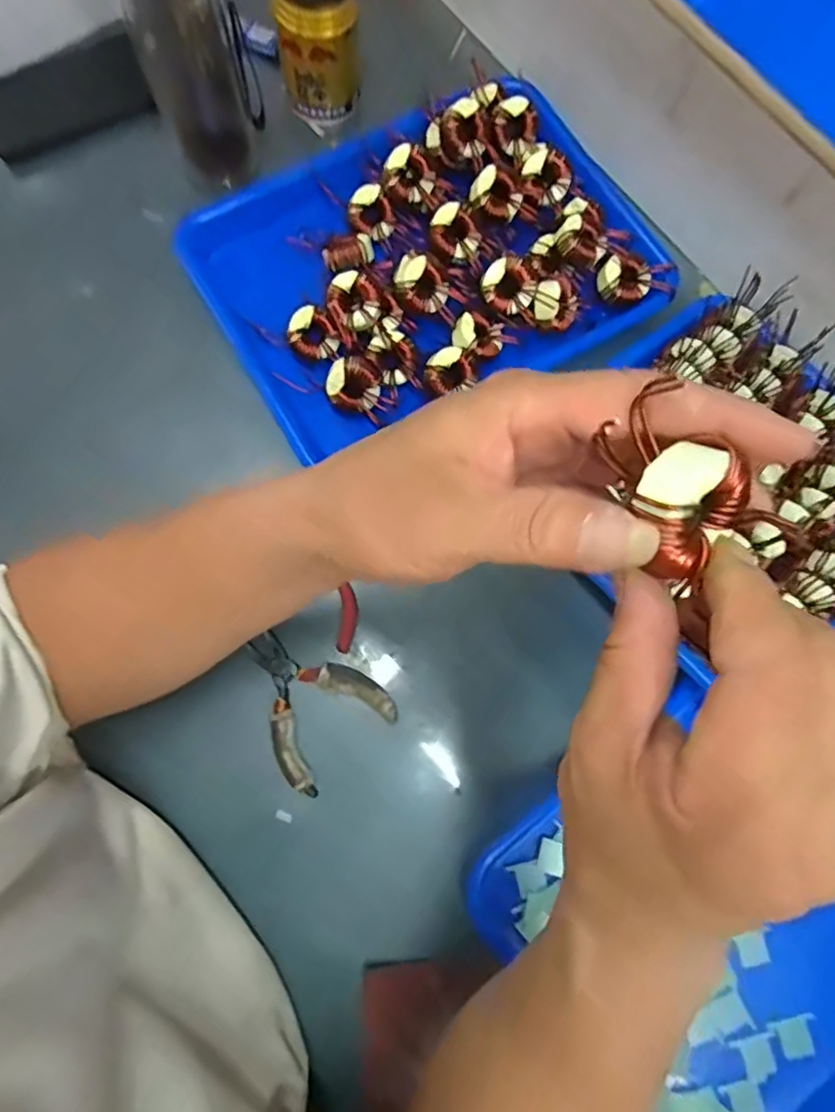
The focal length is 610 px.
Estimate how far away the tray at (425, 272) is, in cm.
47.3
